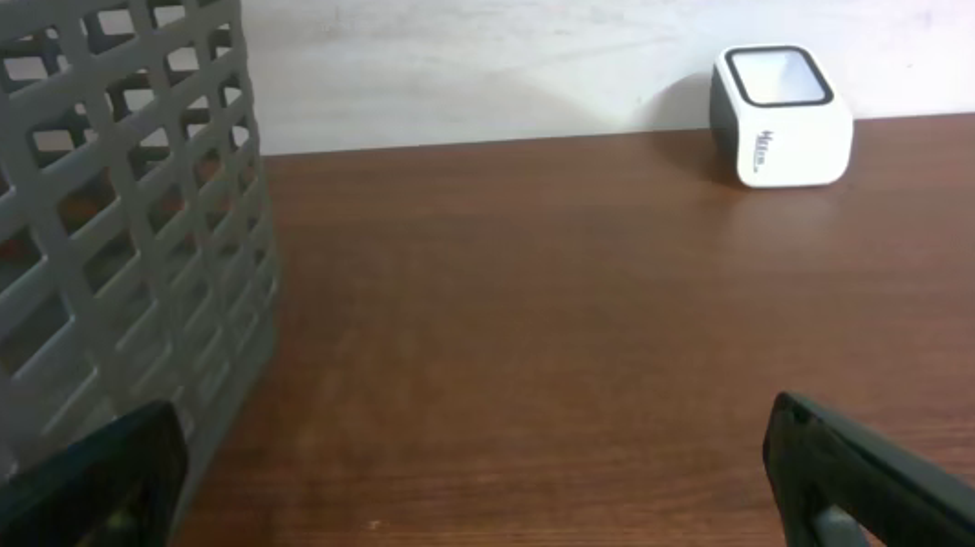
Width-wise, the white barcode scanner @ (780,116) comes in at 11 cm.
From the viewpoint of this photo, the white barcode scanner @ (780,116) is 47 cm away.
